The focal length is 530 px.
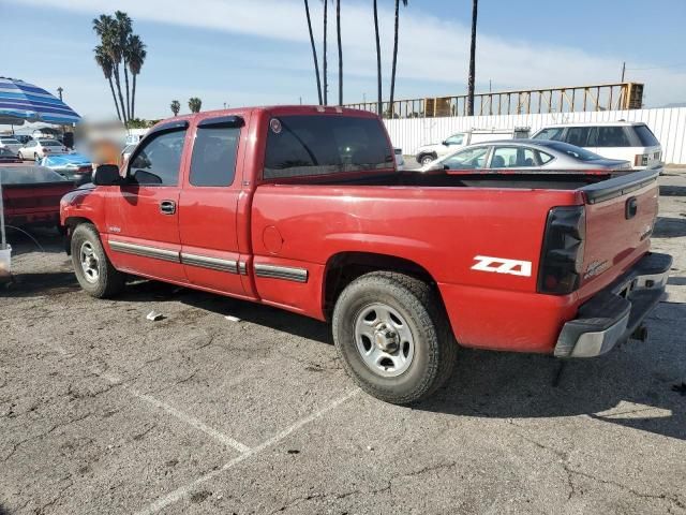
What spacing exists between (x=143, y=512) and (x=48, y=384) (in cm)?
179

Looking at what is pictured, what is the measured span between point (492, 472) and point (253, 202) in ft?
7.68

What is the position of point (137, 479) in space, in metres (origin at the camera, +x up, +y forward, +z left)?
(-1.11, 2.69, 1.03)

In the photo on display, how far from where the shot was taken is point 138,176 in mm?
4957

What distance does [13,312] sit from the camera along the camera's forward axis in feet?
18.0

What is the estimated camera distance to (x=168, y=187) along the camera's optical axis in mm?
4590

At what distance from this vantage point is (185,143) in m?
4.52

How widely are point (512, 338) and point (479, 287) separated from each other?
32 cm

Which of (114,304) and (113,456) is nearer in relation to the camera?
(113,456)

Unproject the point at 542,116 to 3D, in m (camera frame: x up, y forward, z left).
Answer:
(6.99, 26.53, -9.92)

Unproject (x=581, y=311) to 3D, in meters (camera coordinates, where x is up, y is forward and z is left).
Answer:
(-0.28, 2.77, -1.23)

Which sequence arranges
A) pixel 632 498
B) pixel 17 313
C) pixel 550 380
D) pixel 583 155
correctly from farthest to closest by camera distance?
pixel 583 155 > pixel 17 313 > pixel 550 380 > pixel 632 498

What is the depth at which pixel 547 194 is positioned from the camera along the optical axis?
102 inches

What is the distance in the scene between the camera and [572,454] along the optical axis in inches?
111

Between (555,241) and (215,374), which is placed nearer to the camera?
(555,241)

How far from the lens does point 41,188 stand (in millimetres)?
8867

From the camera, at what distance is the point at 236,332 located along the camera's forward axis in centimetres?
472

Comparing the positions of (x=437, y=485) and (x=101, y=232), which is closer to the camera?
(x=437, y=485)

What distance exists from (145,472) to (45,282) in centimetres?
486

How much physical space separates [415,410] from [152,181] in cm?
309

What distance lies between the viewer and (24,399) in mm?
3559

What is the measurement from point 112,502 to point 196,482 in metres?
0.39

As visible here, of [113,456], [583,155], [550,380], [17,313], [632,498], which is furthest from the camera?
[583,155]
